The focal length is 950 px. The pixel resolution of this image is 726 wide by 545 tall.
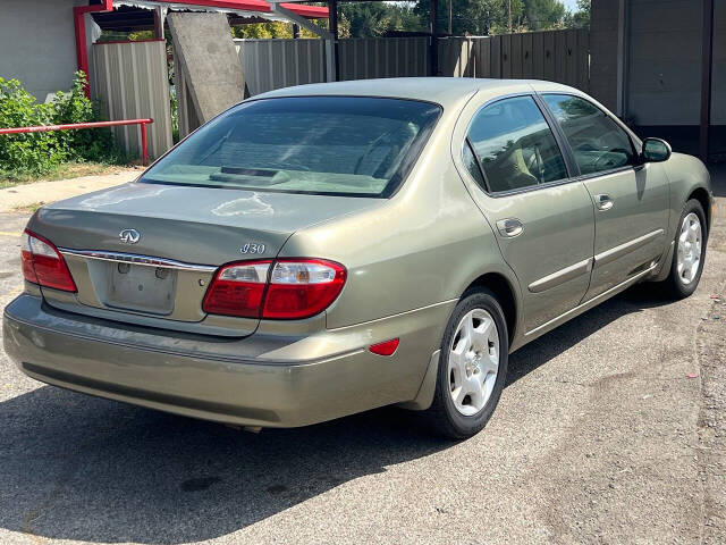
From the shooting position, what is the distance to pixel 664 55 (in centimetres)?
1706

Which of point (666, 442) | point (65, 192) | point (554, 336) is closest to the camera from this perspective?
point (666, 442)

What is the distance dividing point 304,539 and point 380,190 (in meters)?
1.49

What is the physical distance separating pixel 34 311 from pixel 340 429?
1502mm

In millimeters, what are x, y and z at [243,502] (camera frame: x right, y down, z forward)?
(-476, 914, 3797)

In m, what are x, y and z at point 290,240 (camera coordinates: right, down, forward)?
(-0.27, -0.12, 3.57)

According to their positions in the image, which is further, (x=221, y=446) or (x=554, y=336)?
(x=554, y=336)

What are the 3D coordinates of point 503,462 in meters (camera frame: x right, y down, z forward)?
(0.61, 0.82, 4.14)

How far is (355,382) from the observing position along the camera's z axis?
12.1 feet

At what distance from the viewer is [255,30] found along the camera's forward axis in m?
36.5

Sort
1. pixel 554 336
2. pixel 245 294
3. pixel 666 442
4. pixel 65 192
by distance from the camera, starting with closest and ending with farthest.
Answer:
pixel 245 294, pixel 666 442, pixel 554 336, pixel 65 192

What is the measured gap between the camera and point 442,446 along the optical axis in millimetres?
4336

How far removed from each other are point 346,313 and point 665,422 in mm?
1845

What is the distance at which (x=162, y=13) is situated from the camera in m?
19.7

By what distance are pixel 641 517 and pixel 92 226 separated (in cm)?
245

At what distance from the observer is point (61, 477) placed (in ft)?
13.2

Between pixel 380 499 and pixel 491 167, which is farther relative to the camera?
pixel 491 167

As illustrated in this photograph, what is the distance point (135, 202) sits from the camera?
4090 millimetres

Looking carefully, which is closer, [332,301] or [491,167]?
[332,301]

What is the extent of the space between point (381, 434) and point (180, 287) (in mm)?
1322

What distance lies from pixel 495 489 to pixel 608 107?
1404cm

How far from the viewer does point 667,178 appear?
6.25 metres

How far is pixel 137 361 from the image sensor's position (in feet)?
12.2
